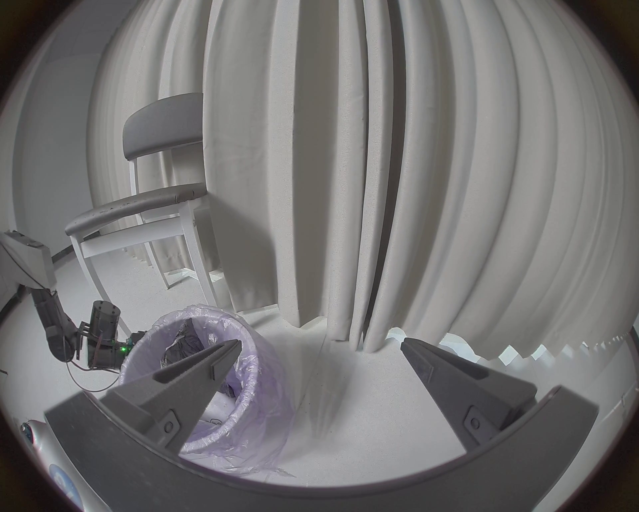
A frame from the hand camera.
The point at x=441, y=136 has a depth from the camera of 252 mm.
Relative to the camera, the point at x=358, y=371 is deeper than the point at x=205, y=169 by 61 mm.
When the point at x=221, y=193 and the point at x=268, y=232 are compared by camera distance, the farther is the point at x=268, y=232.
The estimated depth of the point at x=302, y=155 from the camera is 307 mm.
